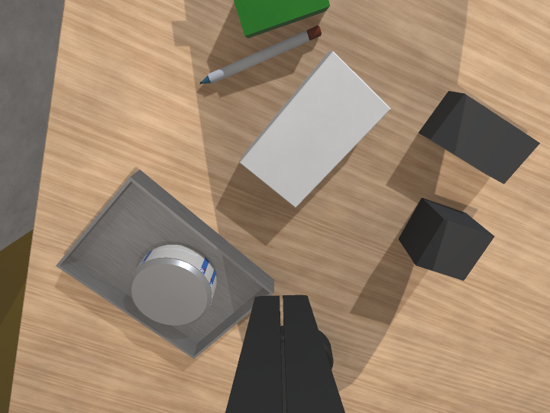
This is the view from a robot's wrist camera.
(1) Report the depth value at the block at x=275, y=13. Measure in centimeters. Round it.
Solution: 25 cm or so.
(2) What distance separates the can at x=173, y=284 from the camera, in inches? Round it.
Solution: Roughly 13 in from the viewpoint.
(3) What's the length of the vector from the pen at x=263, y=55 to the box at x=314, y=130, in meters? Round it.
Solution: They're about 0.07 m apart.
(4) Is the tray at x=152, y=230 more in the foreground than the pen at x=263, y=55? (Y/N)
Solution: N
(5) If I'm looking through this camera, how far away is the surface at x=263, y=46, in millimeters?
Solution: It's roughly 279 mm from the lens.
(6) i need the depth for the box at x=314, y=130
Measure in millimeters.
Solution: I'd estimate 276 mm.
